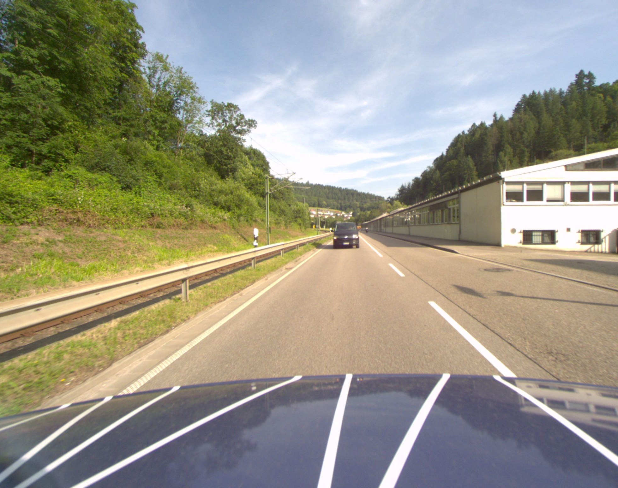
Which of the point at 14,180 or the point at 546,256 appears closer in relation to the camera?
the point at 546,256

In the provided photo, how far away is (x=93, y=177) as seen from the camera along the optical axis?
22532mm

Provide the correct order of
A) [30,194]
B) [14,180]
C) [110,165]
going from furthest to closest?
1. [110,165]
2. [14,180]
3. [30,194]

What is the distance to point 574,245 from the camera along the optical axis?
14864 millimetres

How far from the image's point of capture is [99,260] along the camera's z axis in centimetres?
1457

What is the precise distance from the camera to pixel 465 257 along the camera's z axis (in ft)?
42.0

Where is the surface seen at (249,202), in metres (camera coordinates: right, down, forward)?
(-7.78, -5.84, 41.32)

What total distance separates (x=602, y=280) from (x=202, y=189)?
3959 centimetres

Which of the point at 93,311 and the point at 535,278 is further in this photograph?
the point at 535,278

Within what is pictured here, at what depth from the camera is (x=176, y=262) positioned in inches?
700

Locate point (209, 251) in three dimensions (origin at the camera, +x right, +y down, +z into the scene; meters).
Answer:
(-7.13, 0.51, 22.69)

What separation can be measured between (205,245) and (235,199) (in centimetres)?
1788

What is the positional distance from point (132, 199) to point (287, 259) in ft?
50.0

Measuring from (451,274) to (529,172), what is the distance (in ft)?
37.7

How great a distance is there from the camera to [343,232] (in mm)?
20458

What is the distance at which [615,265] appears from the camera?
30.4ft

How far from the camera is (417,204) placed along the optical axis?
38533mm

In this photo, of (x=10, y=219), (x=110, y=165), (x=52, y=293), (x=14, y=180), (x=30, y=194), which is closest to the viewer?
(x=52, y=293)

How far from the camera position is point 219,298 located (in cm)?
684

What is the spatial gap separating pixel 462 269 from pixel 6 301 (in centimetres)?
1390

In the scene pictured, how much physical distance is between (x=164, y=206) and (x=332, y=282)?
19.5 meters

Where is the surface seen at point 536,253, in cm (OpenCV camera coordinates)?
(1146, 53, 1299)

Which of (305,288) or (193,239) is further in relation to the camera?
(193,239)
